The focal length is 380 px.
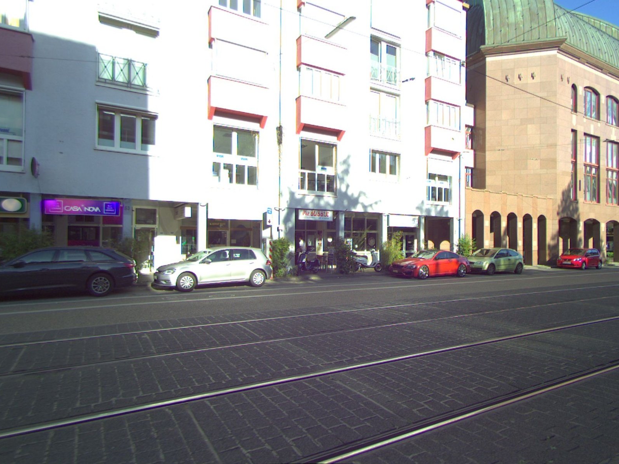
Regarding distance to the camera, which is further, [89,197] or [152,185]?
[152,185]

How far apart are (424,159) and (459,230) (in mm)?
4975

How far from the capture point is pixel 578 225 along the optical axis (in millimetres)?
36502

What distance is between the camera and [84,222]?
642 inches

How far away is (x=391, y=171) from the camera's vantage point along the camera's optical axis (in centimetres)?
2156

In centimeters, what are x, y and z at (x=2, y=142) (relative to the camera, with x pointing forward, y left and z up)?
(1273, 1017, 286)

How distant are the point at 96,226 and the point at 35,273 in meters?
5.90

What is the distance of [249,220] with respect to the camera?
19934mm

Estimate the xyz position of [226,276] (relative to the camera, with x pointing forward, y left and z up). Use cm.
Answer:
(1362, 298, -153)

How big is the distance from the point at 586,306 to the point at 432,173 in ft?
58.7

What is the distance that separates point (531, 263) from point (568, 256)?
2278 mm

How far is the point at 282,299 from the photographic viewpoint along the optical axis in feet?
34.5

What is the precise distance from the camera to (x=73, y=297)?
1132 centimetres

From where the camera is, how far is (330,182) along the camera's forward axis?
1969 cm

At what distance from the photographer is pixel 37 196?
13.0m

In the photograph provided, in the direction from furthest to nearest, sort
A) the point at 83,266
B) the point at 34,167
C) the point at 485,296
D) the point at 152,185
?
the point at 152,185 > the point at 34,167 > the point at 83,266 > the point at 485,296

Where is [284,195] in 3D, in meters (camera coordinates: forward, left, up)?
(17.62, 1.16, 1.64)

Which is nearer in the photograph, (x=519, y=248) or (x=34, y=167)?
(x=34, y=167)

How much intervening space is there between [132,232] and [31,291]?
6.67 meters

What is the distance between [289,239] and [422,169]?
370 inches

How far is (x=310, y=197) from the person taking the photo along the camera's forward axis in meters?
18.3

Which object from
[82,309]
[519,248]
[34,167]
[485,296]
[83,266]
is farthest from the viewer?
[519,248]

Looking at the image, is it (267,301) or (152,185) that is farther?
(152,185)
